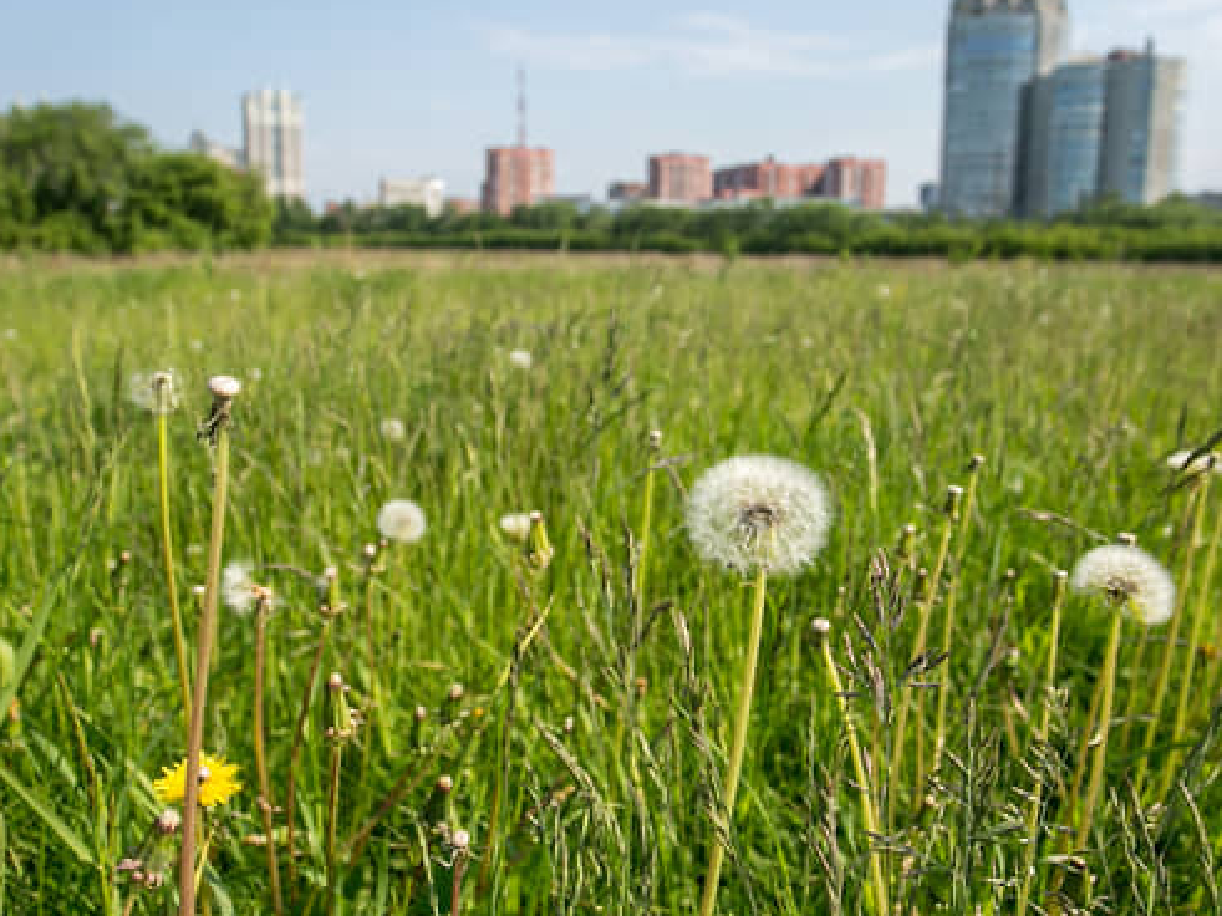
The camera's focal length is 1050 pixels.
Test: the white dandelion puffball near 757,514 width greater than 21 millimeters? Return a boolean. True
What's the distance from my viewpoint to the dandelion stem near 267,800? Estimated at 368 millimeters.
